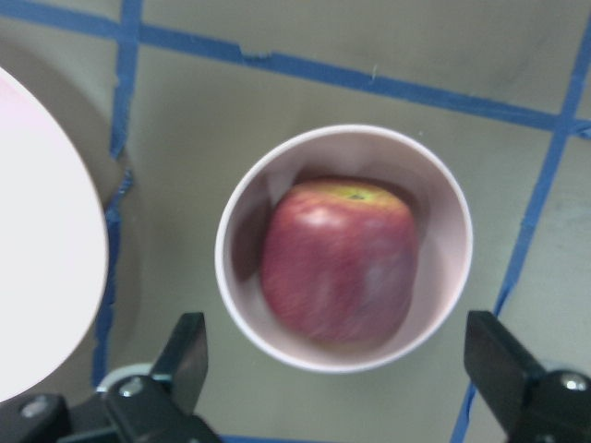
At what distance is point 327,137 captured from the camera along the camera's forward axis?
21.4 cm

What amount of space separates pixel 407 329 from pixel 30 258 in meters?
0.20

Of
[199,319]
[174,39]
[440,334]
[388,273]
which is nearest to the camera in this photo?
[199,319]

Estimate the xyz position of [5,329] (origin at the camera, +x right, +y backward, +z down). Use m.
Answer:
(-0.164, -0.236, 0.061)

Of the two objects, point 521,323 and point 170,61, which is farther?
point 521,323

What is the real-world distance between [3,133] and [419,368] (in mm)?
271

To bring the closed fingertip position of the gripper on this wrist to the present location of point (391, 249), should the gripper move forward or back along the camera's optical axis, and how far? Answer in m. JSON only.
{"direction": "forward", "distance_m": 0.027}

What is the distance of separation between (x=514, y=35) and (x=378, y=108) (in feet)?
0.27

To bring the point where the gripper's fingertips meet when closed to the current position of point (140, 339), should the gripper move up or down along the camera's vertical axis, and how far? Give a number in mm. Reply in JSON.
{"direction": "down", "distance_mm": 32}

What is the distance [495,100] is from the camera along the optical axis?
0.24 m

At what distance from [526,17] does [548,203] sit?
10.7 centimetres

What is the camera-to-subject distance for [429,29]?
0.23 metres

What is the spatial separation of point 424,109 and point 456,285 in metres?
0.10

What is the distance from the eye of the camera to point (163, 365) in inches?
4.42

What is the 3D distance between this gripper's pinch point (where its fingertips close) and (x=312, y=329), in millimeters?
42

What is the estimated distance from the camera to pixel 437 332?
0.906 ft

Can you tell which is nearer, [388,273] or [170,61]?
[388,273]

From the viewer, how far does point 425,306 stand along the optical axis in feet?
0.73

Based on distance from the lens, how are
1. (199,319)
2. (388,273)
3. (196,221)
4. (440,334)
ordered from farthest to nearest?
(440,334) → (196,221) → (388,273) → (199,319)

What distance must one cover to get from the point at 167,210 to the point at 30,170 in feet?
0.22

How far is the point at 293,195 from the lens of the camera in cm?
20.2

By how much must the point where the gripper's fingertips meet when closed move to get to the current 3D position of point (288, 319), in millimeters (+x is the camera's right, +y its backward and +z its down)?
(-18, -43, 8)

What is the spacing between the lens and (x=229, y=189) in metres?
0.24

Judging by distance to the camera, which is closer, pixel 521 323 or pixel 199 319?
pixel 199 319

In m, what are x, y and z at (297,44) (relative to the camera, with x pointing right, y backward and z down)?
(-0.003, -0.221, -0.089)

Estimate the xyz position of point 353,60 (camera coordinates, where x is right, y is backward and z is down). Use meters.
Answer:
(0.026, -0.226, -0.083)

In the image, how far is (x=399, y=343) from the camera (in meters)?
0.22
